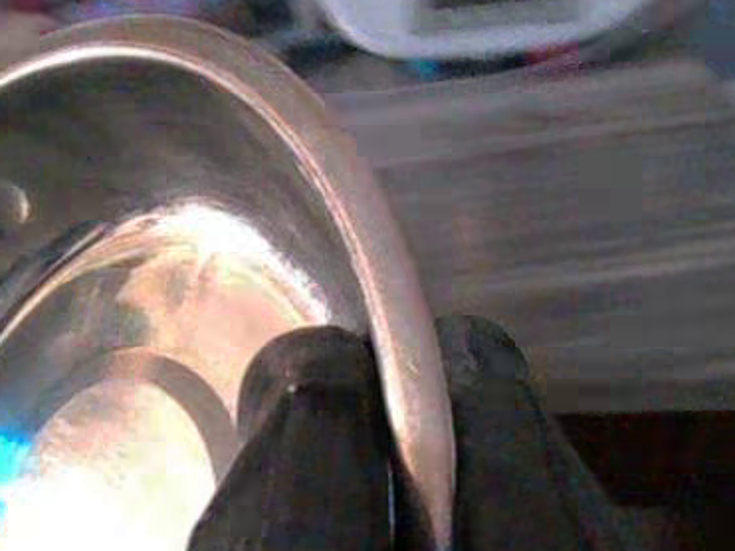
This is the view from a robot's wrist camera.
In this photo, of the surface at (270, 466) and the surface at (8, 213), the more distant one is the surface at (8, 213).
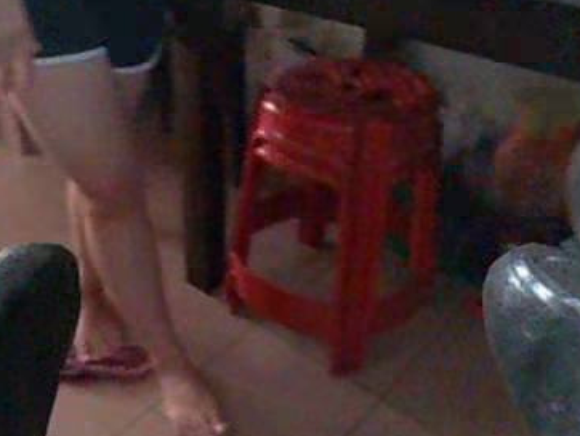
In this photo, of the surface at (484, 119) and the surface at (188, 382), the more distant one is the surface at (484, 119).
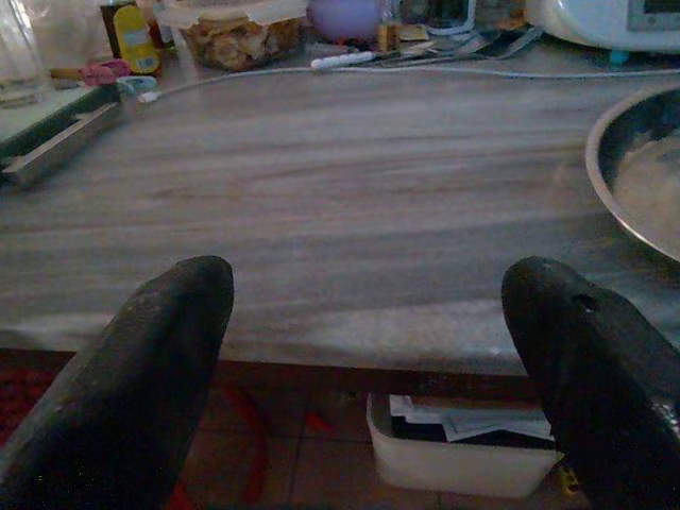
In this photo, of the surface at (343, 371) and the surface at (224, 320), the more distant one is the surface at (343, 371).
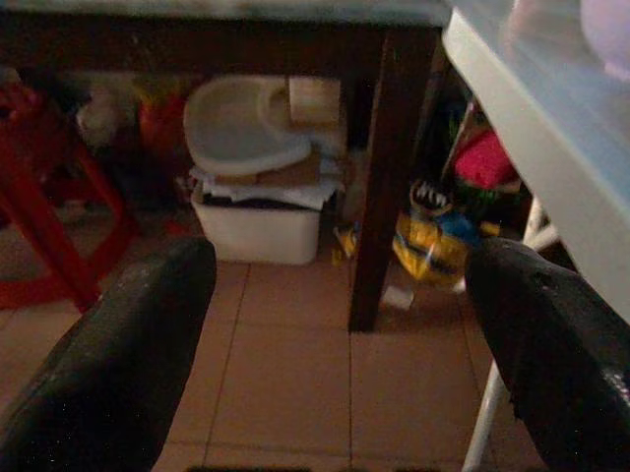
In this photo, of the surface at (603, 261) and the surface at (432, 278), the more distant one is the surface at (432, 278).
